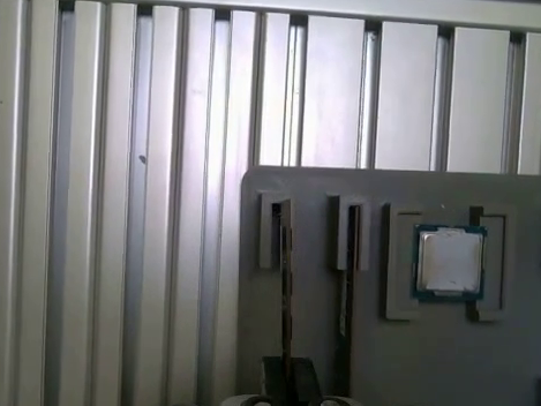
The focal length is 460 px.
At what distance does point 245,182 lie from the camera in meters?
0.233

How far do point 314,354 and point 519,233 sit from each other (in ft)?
0.407

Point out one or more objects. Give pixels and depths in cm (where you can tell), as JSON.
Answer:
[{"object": "ram", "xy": [284, 284]}, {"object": "processor chip", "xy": [449, 262], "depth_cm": 22.5}, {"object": "grey holder", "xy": [437, 383], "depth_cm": 23.5}, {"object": "tabletop", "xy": [58, 248], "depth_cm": 22.9}]

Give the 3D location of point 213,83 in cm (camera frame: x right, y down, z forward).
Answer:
(-2.9, -6.1, 23.9)

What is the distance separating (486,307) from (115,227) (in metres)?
0.192

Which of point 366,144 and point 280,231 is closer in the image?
point 280,231

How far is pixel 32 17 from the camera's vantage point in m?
0.233

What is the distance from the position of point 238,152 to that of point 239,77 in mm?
39

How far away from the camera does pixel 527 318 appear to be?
0.785 feet

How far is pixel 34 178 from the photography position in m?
0.229

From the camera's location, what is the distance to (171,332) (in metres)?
0.232

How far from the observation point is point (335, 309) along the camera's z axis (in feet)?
0.761

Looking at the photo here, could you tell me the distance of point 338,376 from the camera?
229mm

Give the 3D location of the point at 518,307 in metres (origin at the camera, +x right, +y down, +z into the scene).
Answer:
(0.130, 0.055, 0.239)

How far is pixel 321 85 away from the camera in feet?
0.795

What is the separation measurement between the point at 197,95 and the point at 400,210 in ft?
0.387
